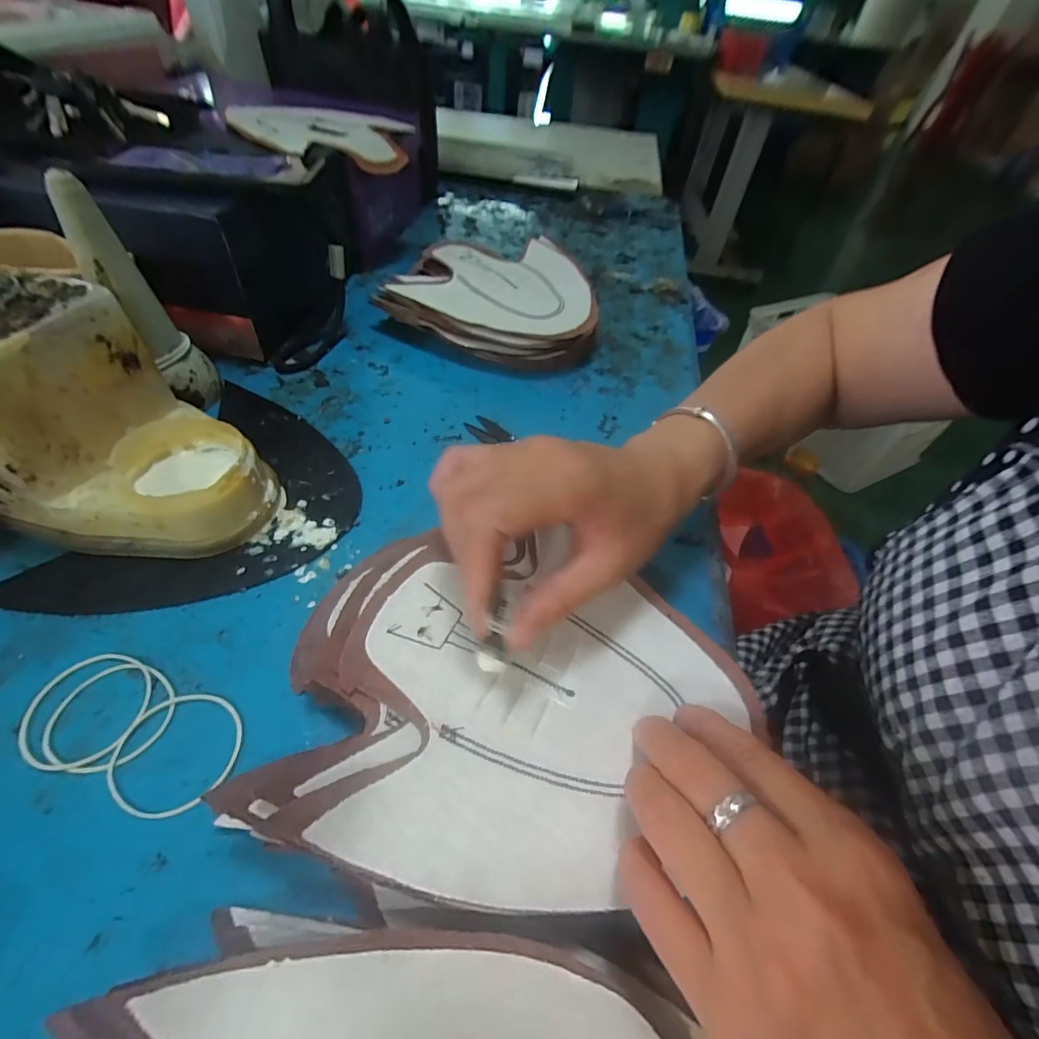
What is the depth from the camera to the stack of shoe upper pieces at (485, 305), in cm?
48.2
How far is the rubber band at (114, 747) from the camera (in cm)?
22.7
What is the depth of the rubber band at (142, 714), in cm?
22.6
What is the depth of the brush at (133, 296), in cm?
32.3
